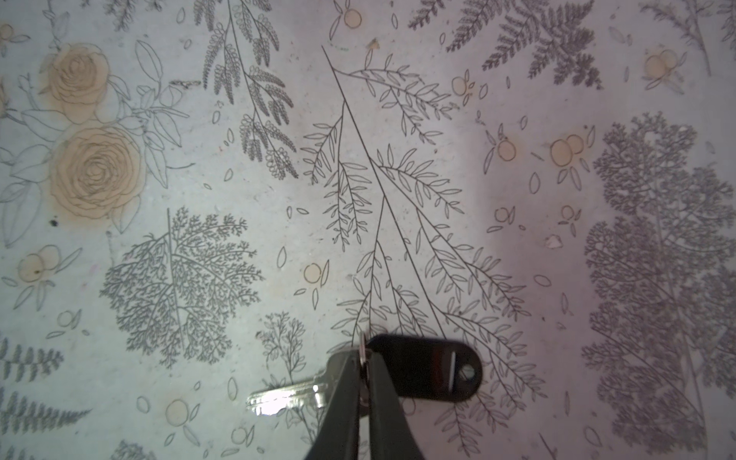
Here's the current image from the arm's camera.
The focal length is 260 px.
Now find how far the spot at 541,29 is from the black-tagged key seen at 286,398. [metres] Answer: Straight line: 0.187 metres.
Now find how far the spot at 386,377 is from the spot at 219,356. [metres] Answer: Straight line: 0.069 metres.
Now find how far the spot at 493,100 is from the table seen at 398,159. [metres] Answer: Straight line: 0.050 metres.
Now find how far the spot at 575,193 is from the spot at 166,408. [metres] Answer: Straight line: 0.188 metres.
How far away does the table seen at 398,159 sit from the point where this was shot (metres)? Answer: Approximately 0.112 metres.
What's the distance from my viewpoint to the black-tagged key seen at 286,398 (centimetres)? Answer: The black-tagged key seen at 286,398 sits about 10.2 centimetres away.
